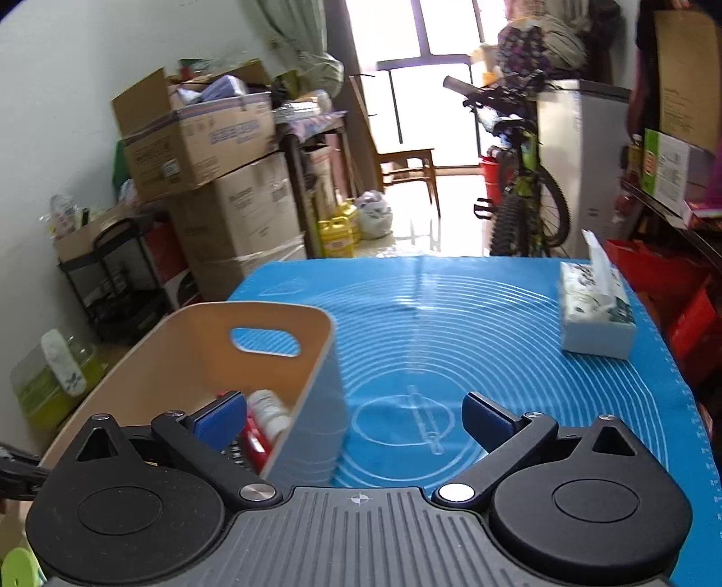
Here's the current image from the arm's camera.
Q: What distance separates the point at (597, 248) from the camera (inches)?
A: 12.5in
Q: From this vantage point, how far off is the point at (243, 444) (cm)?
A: 27.4cm
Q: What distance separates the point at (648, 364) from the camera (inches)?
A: 11.2in
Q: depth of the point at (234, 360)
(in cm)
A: 34.3cm
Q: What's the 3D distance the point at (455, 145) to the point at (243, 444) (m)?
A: 3.097m
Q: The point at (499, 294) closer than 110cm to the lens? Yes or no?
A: yes
